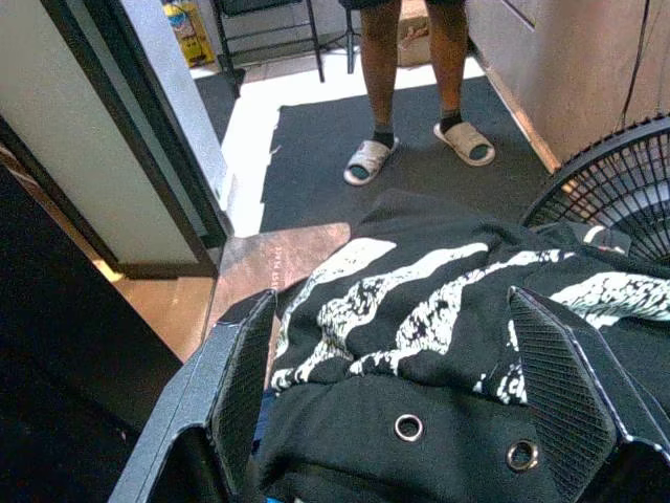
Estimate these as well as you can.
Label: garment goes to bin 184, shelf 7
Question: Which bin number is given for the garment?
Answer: The garment goes to bin 184.

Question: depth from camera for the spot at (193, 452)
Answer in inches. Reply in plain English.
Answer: The spot at (193, 452) has a depth from the camera of 2.7 inches.

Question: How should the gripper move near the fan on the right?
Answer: Keep fabric and fingers clear of it.

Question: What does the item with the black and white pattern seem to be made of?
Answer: It seems to be made of soft fabric.

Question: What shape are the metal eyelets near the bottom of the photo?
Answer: They are round rings.

